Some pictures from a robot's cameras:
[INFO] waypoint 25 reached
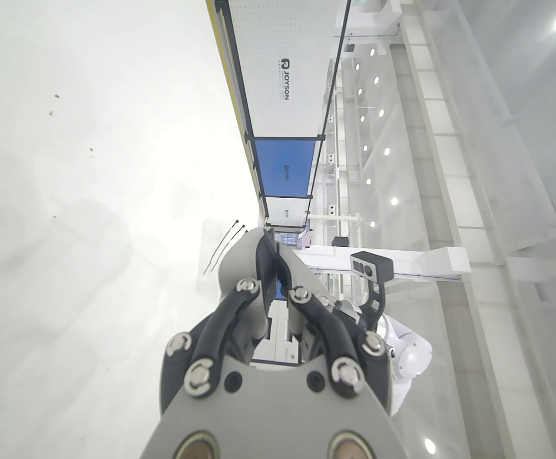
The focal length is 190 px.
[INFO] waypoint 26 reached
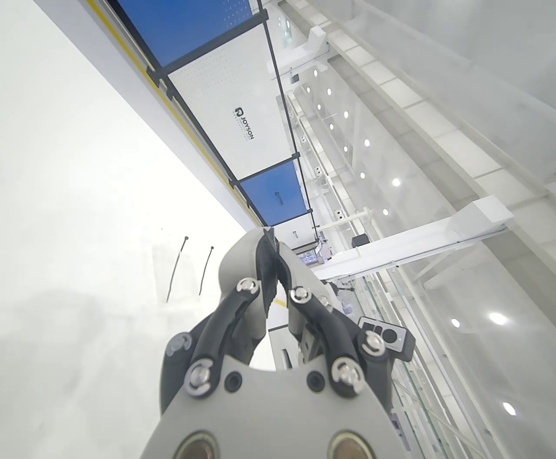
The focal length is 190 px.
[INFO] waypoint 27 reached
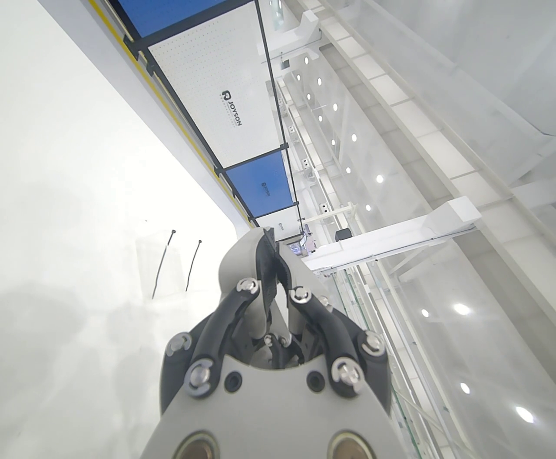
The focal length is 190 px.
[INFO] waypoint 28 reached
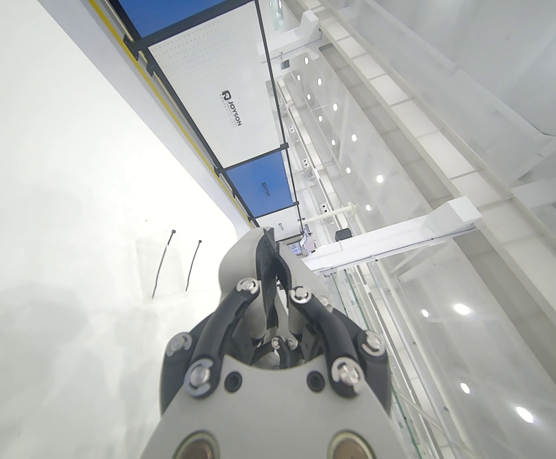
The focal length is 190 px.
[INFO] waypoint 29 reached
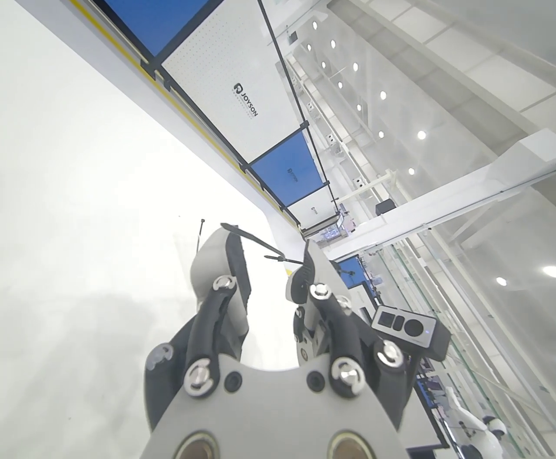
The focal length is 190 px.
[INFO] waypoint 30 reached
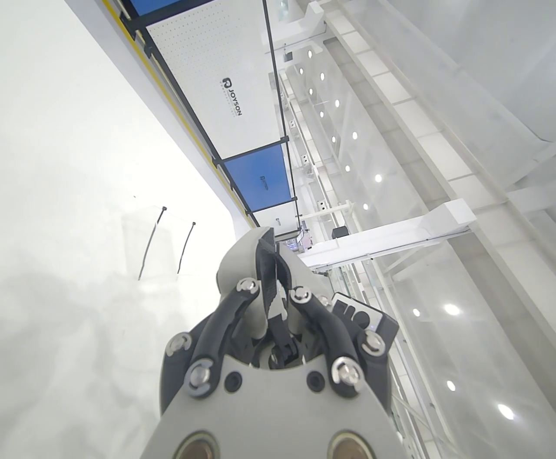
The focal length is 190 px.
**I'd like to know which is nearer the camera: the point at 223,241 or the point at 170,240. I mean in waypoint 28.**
point at 170,240

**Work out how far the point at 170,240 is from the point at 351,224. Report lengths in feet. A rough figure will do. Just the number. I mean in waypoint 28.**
15

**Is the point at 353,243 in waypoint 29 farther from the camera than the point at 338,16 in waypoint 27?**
No.

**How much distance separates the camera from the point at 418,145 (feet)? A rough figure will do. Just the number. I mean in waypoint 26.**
10

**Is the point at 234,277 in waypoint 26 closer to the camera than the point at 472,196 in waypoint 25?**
Yes.

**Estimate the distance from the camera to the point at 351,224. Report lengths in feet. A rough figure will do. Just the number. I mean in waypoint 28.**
15

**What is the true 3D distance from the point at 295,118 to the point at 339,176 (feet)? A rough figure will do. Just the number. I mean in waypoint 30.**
6

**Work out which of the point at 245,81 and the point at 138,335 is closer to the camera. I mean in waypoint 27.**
point at 138,335

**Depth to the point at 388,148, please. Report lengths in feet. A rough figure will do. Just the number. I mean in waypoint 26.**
11

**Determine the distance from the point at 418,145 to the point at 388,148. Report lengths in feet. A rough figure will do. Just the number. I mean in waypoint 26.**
2

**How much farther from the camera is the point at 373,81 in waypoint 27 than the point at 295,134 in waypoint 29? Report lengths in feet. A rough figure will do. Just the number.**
4

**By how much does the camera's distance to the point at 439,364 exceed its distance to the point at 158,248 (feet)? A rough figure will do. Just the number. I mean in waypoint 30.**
10

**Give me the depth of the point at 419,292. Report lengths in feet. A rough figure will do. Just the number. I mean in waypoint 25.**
10

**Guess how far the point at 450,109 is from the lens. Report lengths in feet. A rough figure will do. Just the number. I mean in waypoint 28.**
8

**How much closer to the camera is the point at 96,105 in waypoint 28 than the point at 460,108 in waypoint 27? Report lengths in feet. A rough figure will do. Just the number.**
7

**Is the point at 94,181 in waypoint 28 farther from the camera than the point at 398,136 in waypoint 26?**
No.

